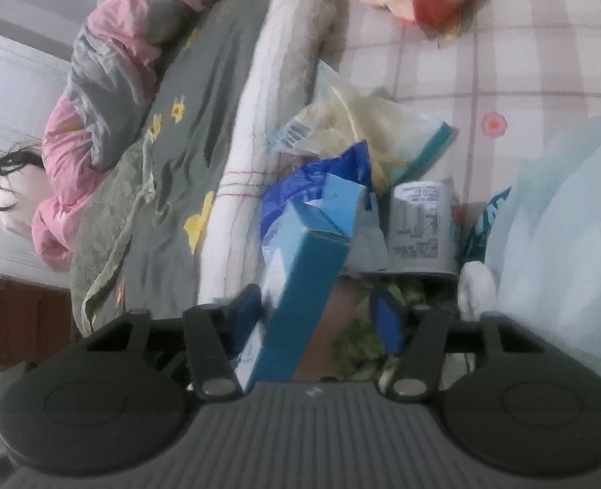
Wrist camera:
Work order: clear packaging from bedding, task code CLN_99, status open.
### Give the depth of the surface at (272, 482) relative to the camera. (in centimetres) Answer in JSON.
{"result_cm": 3.8}

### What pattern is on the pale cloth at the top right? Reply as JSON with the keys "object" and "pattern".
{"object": "pale cloth", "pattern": "checked, with a small pink flower"}

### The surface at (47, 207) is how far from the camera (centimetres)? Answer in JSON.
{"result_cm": 84.4}

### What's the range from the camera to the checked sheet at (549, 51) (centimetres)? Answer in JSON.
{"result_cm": 16.7}

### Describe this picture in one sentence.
A black gripper with two jaws is over a cluttered fabric surface, with a blue box between its jaws and a can, crumpled packaging and bunched bedding nearby.

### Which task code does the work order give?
The task code is CLN_99.

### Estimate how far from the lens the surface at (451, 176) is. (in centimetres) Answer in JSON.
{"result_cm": 22.3}

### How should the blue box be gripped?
Gently, by its sides, without crushing it.

